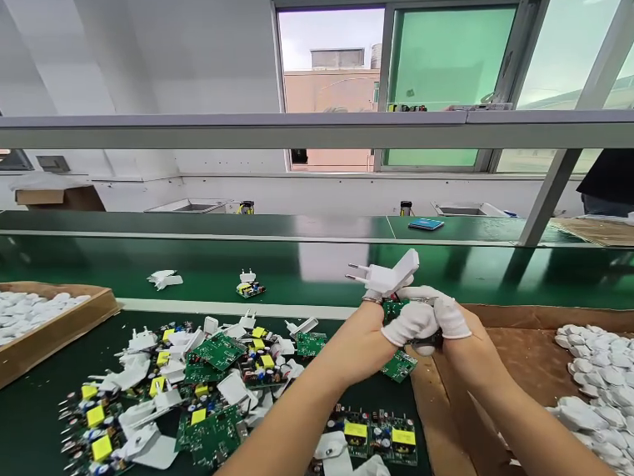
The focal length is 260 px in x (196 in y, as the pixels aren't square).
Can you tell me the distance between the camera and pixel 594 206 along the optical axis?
128.7cm

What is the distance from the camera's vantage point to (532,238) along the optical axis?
812 mm

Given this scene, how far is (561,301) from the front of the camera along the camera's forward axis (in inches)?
68.19

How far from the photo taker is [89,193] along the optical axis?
281.0 cm

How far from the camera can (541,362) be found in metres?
0.370

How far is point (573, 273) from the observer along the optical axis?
143.7 cm

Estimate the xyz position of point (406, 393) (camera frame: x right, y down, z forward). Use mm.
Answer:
(118, 268, 333)

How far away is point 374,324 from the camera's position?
0.194 metres

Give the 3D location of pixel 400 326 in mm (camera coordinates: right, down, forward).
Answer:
(58, 80, 175)

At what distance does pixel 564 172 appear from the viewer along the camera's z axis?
684 millimetres

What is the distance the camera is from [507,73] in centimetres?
176.7

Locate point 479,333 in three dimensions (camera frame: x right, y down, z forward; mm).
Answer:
(121, 95, 186)
